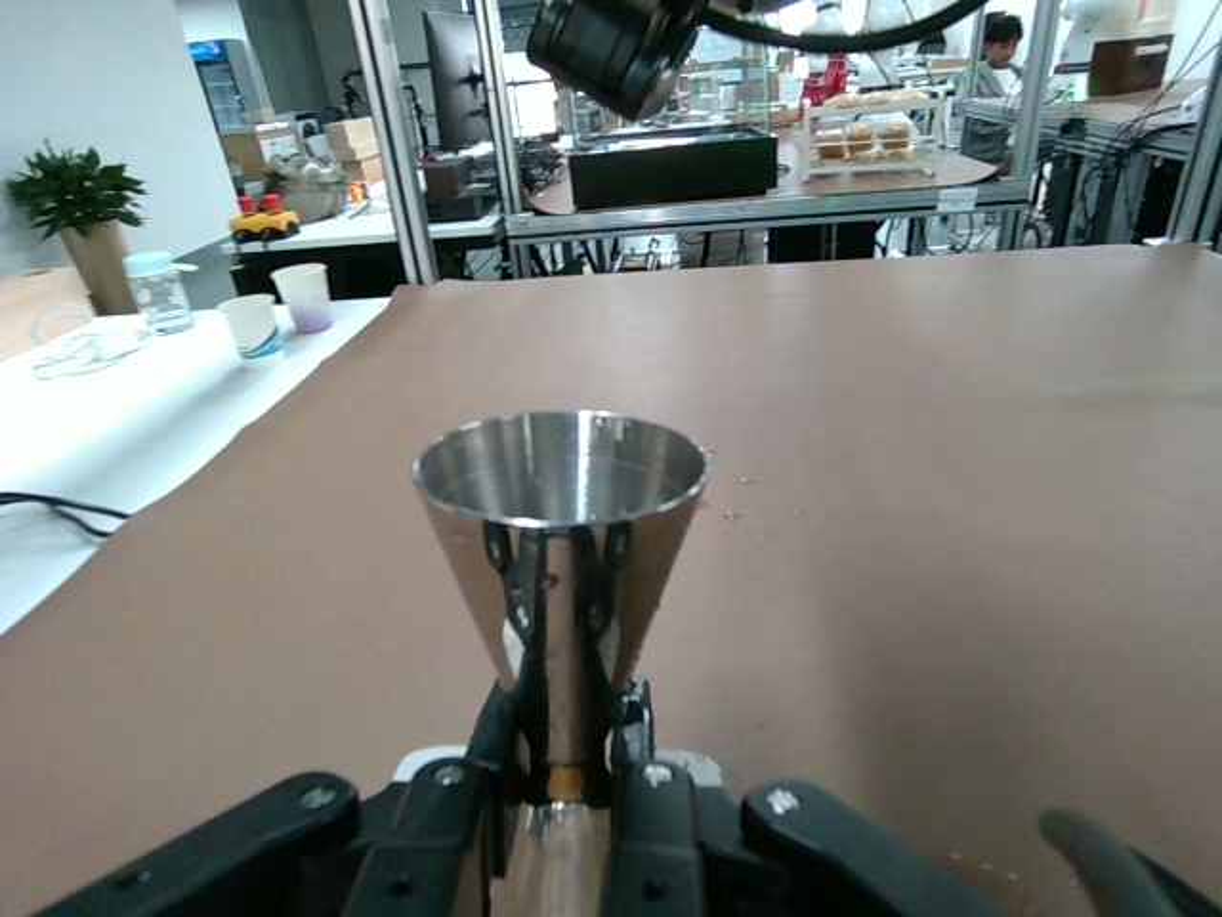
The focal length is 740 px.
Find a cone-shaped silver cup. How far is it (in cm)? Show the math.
Location: (548, 600)
Edges: (440, 539), (652, 617)
Size in the image = √((652 − 440)² + (617 − 539)²) = 226 px
Physical size ≈ 3.7 cm
Depth = focal length × physical size / size in the image = 740 × 3.7 / 226 = 12.1 cm
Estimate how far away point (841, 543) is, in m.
0.508
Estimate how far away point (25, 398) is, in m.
0.947
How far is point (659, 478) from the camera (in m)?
0.134
